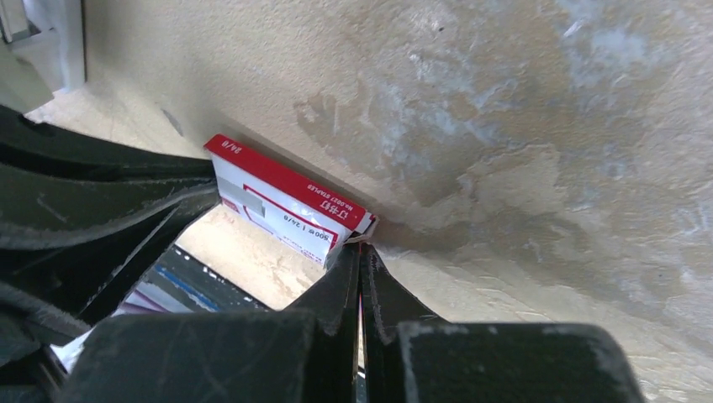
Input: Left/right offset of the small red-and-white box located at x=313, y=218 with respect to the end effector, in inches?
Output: For the fingers to line up with the small red-and-white box located at x=313, y=218, the hand should shift 0.7in left.
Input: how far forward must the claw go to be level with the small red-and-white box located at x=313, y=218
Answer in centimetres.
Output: The fingertips would draw level with the small red-and-white box located at x=313, y=218 after a forward move of 0.8cm.
